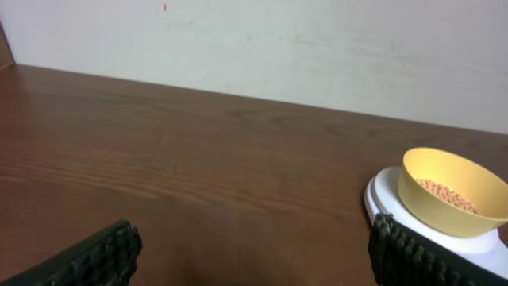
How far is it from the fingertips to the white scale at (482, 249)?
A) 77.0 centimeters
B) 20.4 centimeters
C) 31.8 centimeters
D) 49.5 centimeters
C
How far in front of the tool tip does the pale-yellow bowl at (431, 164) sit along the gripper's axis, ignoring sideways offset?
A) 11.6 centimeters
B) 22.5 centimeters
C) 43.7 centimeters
B
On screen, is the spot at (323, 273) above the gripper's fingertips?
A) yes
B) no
B
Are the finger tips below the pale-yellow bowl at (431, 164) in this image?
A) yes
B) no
A
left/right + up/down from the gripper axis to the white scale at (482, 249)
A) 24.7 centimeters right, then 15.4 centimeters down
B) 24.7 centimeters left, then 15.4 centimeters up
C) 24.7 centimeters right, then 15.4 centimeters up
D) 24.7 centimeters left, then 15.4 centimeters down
A
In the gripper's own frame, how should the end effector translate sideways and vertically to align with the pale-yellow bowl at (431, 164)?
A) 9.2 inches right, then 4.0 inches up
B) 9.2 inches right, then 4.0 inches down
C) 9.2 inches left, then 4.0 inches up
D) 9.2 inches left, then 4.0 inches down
B
